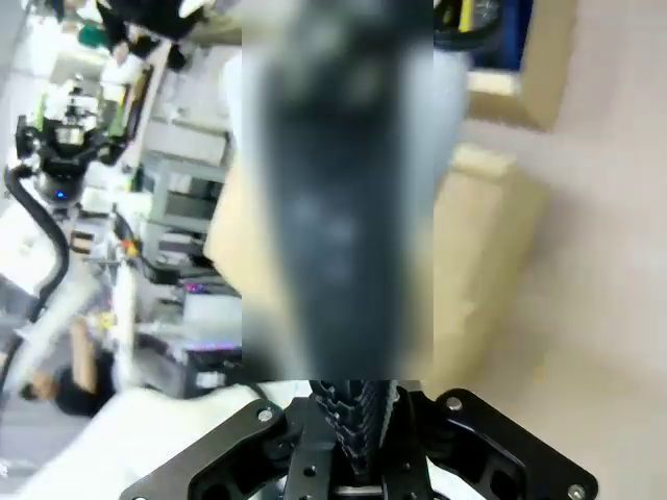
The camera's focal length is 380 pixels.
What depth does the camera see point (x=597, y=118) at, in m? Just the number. 0.26
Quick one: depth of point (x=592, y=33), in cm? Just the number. 25
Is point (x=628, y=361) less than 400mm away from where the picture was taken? Yes.
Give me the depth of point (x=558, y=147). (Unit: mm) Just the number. 285
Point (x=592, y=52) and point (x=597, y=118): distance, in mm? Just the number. 68
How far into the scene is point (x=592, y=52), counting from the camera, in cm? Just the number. 25
